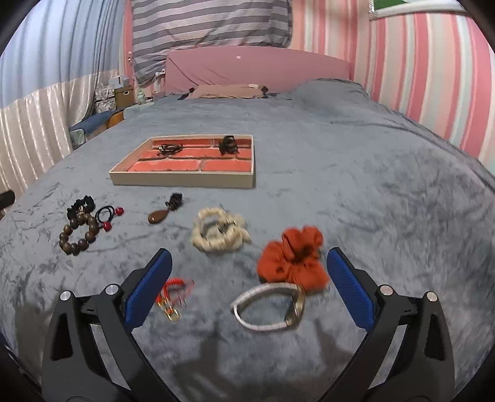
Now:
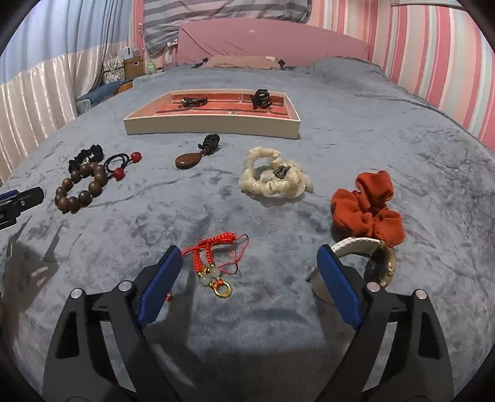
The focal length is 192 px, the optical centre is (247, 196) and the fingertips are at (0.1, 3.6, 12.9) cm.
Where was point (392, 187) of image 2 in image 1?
[316, 238]
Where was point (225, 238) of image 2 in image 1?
[176, 282]
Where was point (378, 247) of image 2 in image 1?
[295, 291]
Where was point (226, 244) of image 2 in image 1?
[178, 285]
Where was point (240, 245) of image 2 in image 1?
[188, 286]
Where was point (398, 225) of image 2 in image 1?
[316, 272]
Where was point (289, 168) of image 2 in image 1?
[230, 225]
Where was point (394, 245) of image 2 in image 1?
[316, 288]
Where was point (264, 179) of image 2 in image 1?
[210, 235]
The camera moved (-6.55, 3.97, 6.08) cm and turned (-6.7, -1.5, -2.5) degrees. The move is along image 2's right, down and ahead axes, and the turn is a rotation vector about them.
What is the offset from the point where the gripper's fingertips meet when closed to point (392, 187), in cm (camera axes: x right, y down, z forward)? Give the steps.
In image 1: (316, 238)
Lens distortion: too large to triangulate
Depth by eye ≈ 15.6 cm
Right of the camera ≈ 14.9 cm
Down from the camera ≈ -1.0 cm
Offset = (right, down, depth) - fingertips = (14.9, -1.0, 15.6) - (0.1, 3.6, 12.9) = (14.8, -4.6, 2.7) cm
Would the fingertips close on that exact spot? no
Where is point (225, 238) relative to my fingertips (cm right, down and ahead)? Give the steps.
In image 1: (176, 282)
Lens distortion: too large to triangulate
Depth by eye ≈ 15.1 cm
Right of the camera = (x - centre x) × depth / focal length = (225 - 247) × 15.1 / 192 = -1.7 cm
Down from the camera = (y - centre y) × depth / focal length = (238 - 196) × 15.1 / 192 = 3.3 cm
Offset = (right, down, depth) - fingertips = (-1.7, 3.3, 15.1) - (0.1, 3.6, 12.9) = (-1.8, -0.3, 2.2) cm
Would the fingertips close on that exact spot? no
